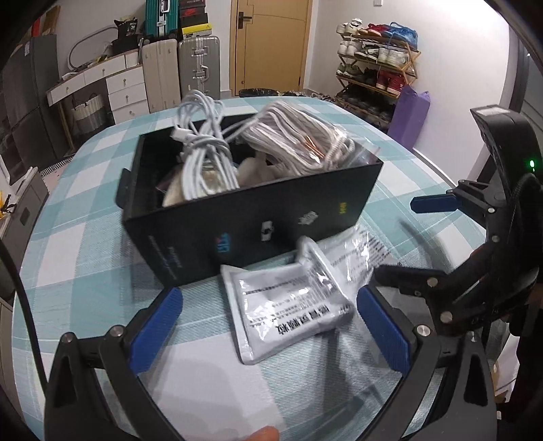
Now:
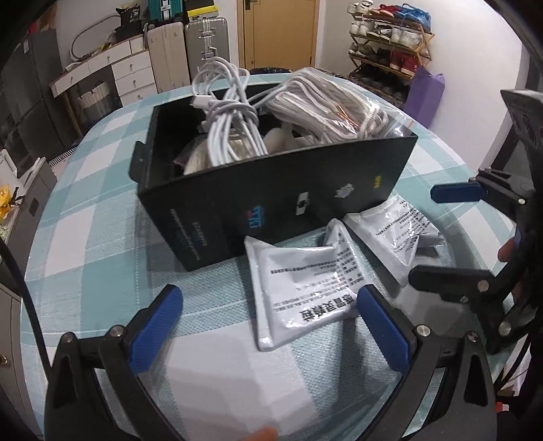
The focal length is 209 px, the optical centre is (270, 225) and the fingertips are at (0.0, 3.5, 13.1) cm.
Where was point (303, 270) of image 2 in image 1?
[275, 288]
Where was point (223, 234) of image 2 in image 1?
[196, 257]
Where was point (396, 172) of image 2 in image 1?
[362, 198]
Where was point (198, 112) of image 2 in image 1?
[177, 144]
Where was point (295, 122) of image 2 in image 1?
[267, 151]
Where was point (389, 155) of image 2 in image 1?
[354, 183]
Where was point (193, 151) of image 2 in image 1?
[173, 179]
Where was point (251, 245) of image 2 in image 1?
[227, 272]
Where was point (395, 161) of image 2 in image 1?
[360, 188]
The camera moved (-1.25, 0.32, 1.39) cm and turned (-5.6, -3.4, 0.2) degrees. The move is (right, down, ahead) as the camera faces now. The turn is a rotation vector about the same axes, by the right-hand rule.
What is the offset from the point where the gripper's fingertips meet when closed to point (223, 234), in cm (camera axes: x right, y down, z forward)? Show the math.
Match in image 1: (196, 257)
Lens distortion: too large to triangulate
Depth ~ 11.5 cm
Right of the camera = (x - centre x) * depth / focal length = (223 - 270) * 11.5 / 209 = -2.6 cm
Down from the camera = (y - centre y) * depth / focal length = (234 - 225) * 11.5 / 209 = 0.5 cm
Offset = (right, down, depth) - fingertips = (-2.6, 0.5, 11.5) - (0.0, 3.5, 13.1) = (-2.6, -3.0, -1.6) cm
Between the fingers? no
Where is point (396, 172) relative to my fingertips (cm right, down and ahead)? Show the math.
Match in image 1: (362, 198)
Lens distortion: too large to triangulate
Depth ~ 13.7 cm
Right of the camera ~ 9.8 cm
Down from the camera ~ -4.2 cm
Offset = (right, down, depth) - fingertips = (9.8, -4.2, 13.7) - (0.0, 3.5, 13.1) = (9.8, -7.7, 0.6) cm
Between the fingers? no
